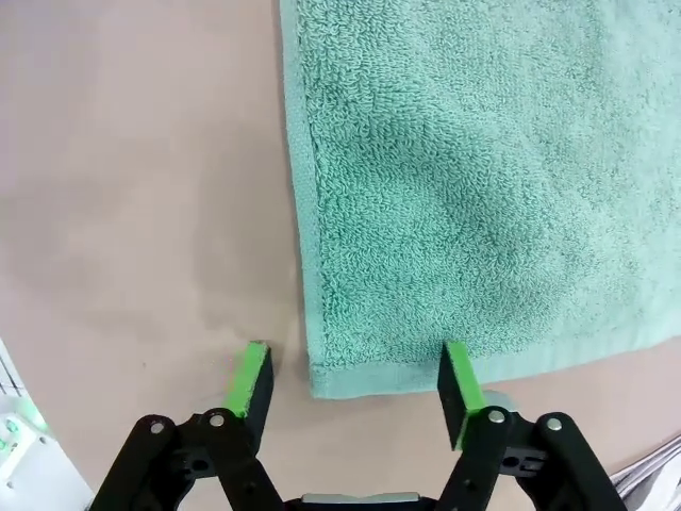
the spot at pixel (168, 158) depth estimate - 114 millimeters
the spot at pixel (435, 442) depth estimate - 179 millimeters
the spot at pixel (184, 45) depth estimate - 101 millimeters
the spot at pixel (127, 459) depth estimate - 79 millimeters
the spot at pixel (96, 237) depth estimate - 122 millimeters
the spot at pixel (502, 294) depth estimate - 146 millimeters
